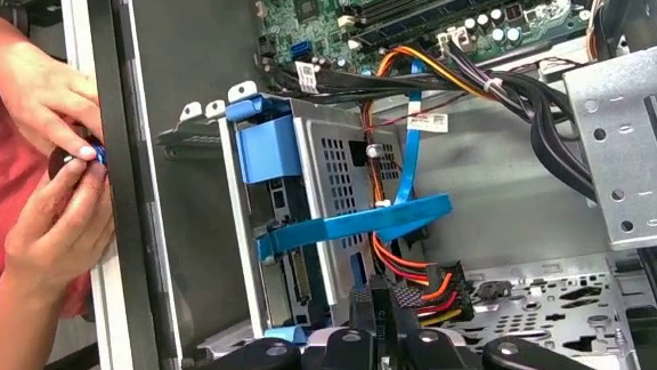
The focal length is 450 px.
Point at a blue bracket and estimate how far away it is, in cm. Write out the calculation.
Position in the image: (418, 212)
Edge pixels: (257, 245), (451, 207)
Size in pixels = √((451 - 257)² + (245 - 207)²) = 198 px
Real size ≈ 8.1 cm
Depth = focal length × real size / size in pixels = 450 × 8.1 / 198 = 18.4 cm
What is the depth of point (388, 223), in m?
0.168
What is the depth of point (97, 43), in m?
0.247
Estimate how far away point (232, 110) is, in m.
0.217
